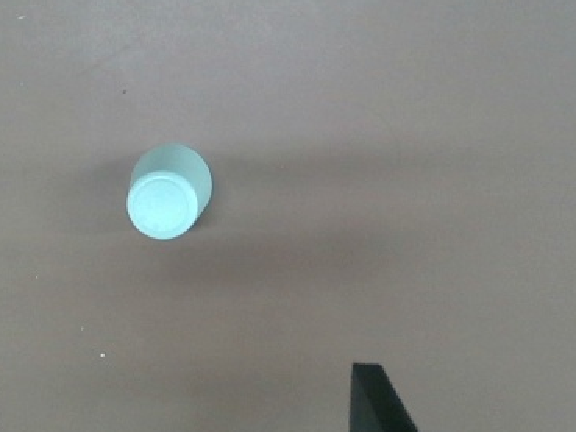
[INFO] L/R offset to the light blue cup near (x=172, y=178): Left 2.2 cm.
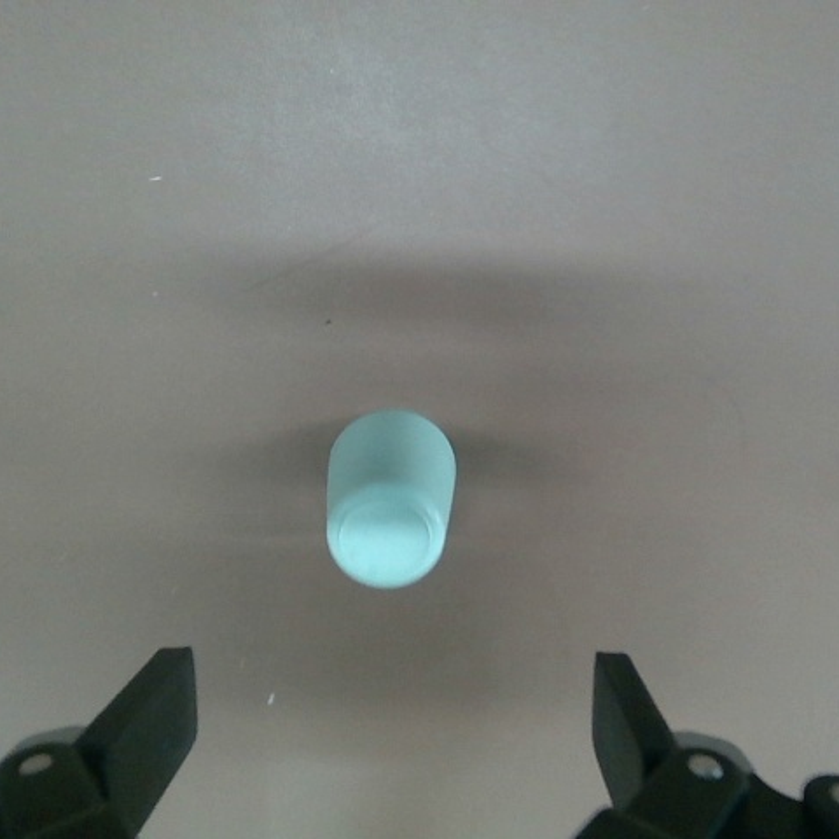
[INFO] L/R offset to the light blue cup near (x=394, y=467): Left 1.3 cm.
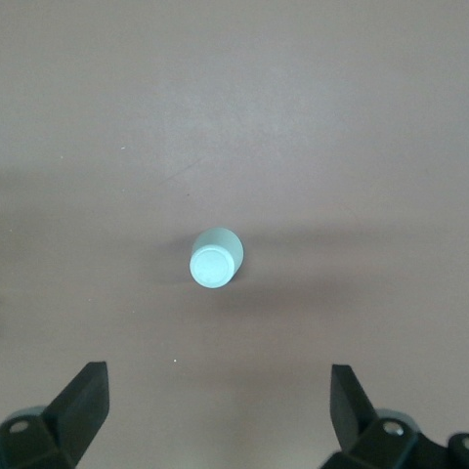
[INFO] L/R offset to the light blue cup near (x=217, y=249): Left 2.4 cm.
